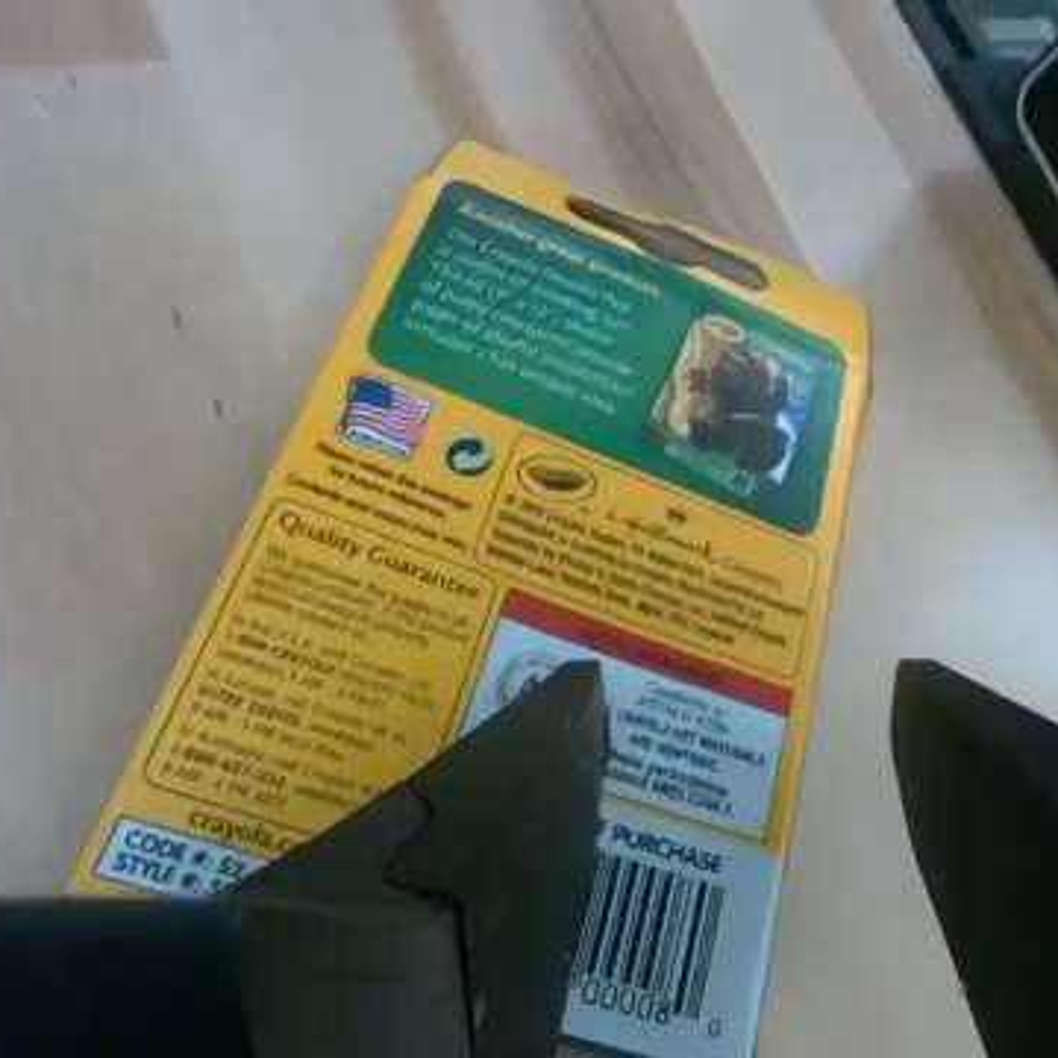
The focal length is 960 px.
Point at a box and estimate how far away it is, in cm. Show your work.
Position in the image: (556, 489)
Edge pixels: (253, 511), (814, 677)
Size in pixels = √((814 - 253)² + (677 - 511)²) = 585 px
Real size ≈ 6.6 cm
Distance from the camera = focal length × real size / size in pixels = 960 × 6.6 / 585 = 10.8 cm
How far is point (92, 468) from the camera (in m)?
0.10
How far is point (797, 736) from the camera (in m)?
0.11
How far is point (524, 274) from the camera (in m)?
0.12
